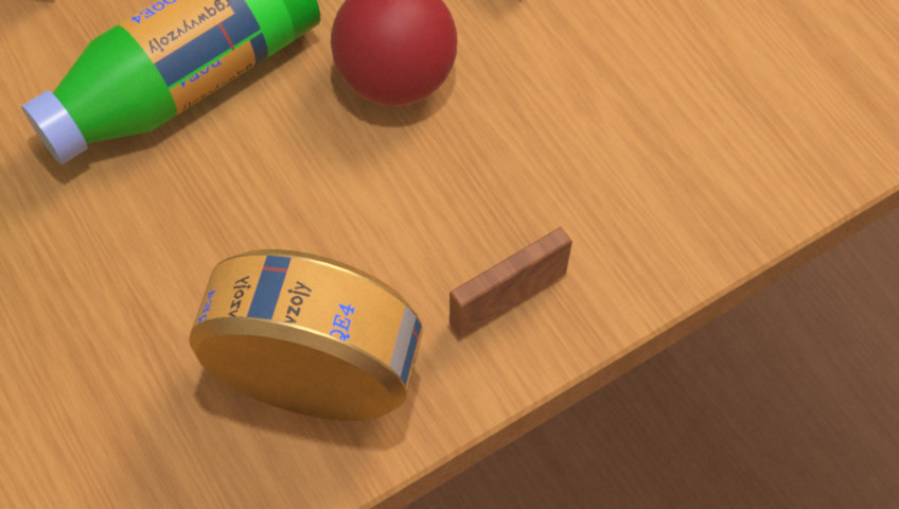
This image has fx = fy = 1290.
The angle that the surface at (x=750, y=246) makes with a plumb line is 90 degrees.
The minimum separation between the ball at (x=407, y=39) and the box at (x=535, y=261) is 0.090 metres.
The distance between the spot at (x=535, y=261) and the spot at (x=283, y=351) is 0.116 metres.
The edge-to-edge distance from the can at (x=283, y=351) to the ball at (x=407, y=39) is 0.107 metres.
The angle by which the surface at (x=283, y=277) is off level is 7 degrees.
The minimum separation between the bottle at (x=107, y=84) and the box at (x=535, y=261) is 0.149 metres.
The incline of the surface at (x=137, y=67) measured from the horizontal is 28 degrees.
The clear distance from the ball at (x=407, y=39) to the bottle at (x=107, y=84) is 0.011 metres.
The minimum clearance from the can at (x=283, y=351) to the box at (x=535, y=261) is 0.021 metres.
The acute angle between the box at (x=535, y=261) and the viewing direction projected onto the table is 56 degrees.
